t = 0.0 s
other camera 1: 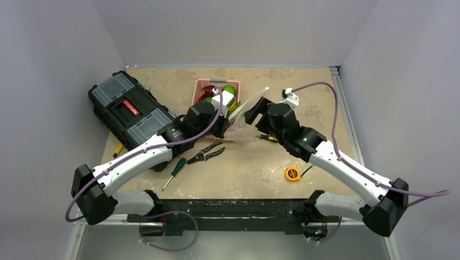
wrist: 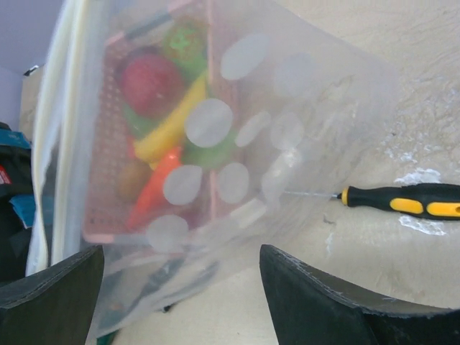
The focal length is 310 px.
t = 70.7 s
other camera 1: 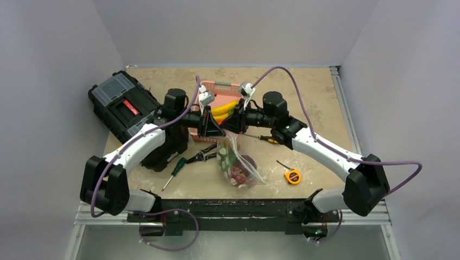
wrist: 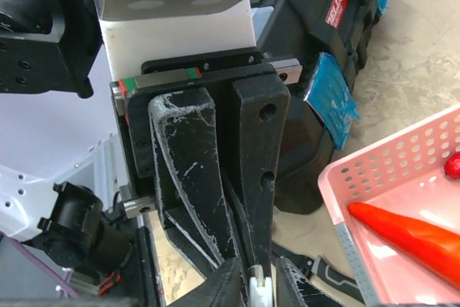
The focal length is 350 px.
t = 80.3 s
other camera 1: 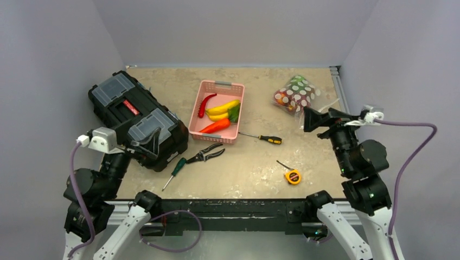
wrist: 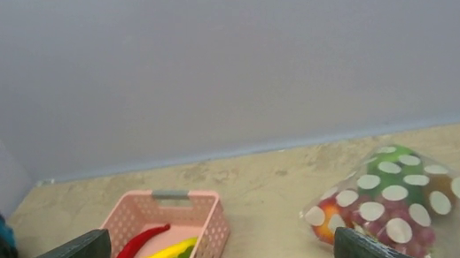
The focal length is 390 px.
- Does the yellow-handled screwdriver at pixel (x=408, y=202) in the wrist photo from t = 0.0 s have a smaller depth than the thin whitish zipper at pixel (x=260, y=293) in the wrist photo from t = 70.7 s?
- no
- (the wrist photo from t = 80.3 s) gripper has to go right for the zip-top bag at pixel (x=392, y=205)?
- yes
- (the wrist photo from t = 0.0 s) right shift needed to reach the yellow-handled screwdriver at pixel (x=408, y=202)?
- yes
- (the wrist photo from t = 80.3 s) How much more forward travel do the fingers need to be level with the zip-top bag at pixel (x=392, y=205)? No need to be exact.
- around 21 centimeters
